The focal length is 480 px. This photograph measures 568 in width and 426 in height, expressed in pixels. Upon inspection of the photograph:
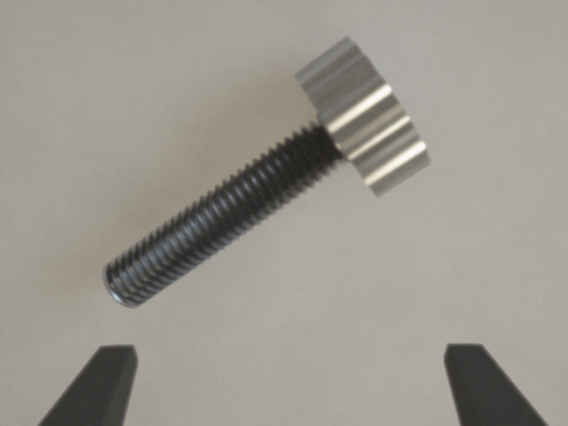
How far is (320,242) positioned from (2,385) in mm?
128

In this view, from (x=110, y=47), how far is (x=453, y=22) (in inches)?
3.76

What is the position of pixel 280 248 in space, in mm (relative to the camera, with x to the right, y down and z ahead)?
(-1, 12, 158)

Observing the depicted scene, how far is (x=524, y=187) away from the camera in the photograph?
15.2 cm

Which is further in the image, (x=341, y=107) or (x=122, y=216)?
(x=122, y=216)

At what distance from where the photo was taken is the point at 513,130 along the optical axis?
0.14m

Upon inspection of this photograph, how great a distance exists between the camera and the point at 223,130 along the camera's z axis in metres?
0.14

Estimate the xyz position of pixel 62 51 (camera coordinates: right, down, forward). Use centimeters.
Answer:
(-6.1, -4.5, 13.3)

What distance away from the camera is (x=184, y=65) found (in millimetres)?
135

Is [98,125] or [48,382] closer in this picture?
[98,125]

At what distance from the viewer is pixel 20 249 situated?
6.11 inches

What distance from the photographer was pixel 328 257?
0.16 meters

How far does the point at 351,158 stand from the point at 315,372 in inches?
3.92

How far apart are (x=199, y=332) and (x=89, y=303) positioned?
3.9 cm

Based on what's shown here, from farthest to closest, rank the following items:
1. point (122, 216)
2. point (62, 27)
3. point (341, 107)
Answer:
point (122, 216) → point (62, 27) → point (341, 107)

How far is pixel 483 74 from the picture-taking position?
0.455ft

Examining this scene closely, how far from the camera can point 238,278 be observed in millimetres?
162
